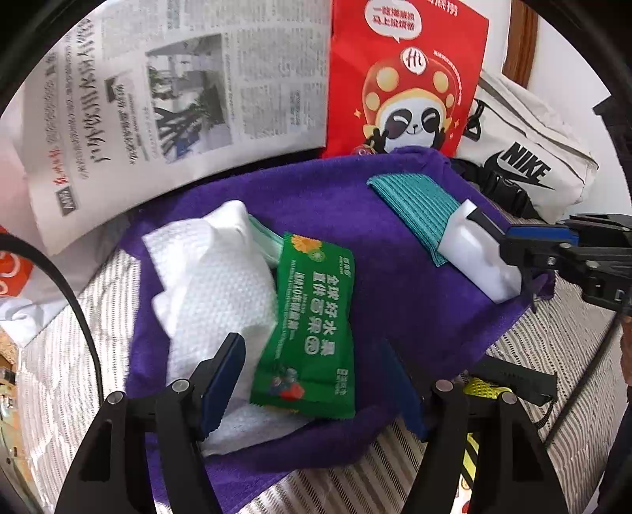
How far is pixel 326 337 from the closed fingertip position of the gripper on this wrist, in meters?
0.011

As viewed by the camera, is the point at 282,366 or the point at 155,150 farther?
the point at 155,150

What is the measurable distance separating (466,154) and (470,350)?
317mm

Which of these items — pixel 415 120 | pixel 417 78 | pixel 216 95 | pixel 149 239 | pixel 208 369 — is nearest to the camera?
pixel 208 369

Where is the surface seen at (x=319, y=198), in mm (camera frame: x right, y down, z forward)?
(8, -72, 225)

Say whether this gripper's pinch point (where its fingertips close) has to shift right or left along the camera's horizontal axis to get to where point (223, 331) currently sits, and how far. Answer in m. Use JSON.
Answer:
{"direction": "left", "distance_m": 0.044}

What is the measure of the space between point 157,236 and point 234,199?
97 mm

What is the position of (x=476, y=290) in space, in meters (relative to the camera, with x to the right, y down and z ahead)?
(0.142, 0.015, 0.174)

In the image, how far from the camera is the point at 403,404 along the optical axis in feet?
0.251

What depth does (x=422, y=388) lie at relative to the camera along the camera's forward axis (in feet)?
0.233

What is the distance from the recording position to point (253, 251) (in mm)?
143

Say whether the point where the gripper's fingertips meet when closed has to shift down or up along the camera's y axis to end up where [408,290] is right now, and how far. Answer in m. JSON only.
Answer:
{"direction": "up", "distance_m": 0.022}

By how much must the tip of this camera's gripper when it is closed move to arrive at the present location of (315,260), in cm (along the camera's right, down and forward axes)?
(0.3, -4.4, 3.9)

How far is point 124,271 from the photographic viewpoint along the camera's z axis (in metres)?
0.177

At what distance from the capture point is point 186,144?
15.6 centimetres

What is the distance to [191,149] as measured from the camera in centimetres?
16.1

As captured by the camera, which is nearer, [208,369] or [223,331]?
[208,369]

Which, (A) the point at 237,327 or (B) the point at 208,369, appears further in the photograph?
(A) the point at 237,327

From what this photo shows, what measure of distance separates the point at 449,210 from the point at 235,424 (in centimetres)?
25.1

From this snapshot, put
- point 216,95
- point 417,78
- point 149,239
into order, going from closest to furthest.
point 149,239 < point 216,95 < point 417,78

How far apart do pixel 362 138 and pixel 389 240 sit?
0.120 meters

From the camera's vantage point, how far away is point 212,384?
0.074 meters

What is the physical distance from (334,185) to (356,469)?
0.236m

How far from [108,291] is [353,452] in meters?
0.230

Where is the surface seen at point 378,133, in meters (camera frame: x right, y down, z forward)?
(0.073, -0.153, 0.226)

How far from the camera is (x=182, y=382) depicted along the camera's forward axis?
0.071m

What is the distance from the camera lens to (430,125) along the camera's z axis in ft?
0.776
